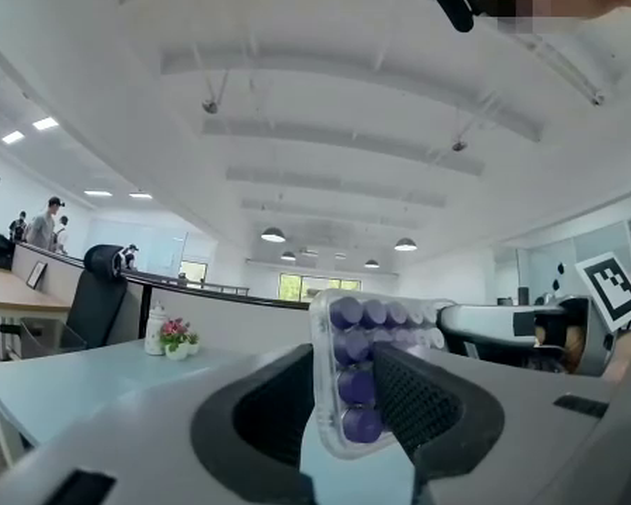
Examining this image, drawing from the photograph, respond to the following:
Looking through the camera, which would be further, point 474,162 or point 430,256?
point 430,256

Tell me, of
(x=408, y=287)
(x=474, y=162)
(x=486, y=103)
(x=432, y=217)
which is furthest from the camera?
(x=408, y=287)

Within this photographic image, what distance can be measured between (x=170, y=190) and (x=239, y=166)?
1.89 metres

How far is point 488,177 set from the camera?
3459 mm

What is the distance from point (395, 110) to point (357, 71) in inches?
38.19

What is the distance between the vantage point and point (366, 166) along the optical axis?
13.186ft

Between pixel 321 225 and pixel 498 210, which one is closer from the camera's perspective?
pixel 498 210

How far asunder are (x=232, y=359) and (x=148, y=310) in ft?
1.72

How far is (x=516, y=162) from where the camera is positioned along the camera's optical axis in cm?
276.4

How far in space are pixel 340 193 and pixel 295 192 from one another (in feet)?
3.64

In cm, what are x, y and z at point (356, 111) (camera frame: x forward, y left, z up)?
(280.9, -58.2, 215.5)

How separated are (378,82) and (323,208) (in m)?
3.88

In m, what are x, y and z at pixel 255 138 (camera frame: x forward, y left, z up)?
(3.550, 1.144, 2.062)

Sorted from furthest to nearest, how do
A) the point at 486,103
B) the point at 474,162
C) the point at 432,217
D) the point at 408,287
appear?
1. the point at 408,287
2. the point at 432,217
3. the point at 474,162
4. the point at 486,103

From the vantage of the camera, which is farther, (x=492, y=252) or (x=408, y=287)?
(x=408, y=287)

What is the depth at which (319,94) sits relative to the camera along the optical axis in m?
2.60

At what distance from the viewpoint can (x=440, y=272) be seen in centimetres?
490.7

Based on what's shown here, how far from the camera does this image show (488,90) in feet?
5.81

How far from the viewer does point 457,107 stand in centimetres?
202.6

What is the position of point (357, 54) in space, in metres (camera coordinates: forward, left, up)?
(1.834, -0.423, 2.285)

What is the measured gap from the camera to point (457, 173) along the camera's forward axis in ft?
11.80

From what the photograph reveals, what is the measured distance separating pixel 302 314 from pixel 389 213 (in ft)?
16.66

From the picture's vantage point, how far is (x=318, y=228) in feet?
20.89
